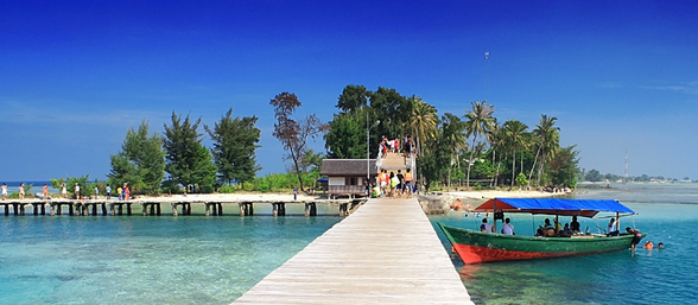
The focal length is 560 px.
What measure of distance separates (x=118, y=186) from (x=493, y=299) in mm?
46400

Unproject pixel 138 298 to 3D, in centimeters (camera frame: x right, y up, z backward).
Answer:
(-618, -428, -1633)

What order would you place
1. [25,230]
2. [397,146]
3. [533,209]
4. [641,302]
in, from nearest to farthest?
[641,302] → [533,209] → [25,230] → [397,146]

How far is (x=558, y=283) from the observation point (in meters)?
18.3

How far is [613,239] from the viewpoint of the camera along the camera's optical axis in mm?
23542

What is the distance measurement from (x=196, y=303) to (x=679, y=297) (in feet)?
47.1

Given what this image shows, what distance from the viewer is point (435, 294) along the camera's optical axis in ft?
26.0

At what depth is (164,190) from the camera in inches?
2301

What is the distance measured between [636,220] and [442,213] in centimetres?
1520

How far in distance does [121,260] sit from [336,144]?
135 ft

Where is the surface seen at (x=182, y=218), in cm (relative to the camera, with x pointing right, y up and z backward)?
(-1253, -500, -4183)

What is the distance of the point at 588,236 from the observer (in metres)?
23.8

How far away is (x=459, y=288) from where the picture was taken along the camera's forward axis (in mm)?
8210

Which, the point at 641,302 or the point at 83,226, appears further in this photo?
the point at 83,226

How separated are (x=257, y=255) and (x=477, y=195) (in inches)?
1953

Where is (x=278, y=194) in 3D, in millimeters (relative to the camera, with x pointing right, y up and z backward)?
(-7688, -4523, -60560)

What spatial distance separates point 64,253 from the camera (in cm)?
2475

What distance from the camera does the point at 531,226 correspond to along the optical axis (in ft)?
119

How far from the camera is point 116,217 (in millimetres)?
43355

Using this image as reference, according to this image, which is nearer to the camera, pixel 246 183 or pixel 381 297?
pixel 381 297

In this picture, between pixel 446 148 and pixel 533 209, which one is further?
pixel 446 148

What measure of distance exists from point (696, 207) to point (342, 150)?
38.8 meters

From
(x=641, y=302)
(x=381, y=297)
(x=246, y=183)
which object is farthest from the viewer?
(x=246, y=183)
